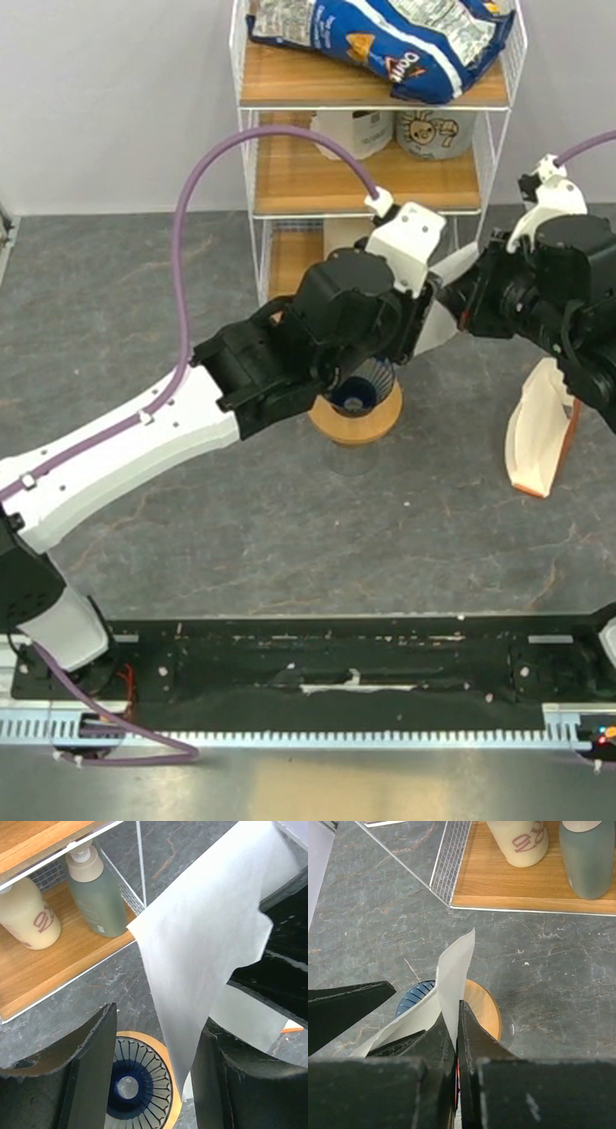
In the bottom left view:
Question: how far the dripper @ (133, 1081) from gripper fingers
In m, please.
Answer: The fingertips are 0.181m from the dripper @ (133, 1081).

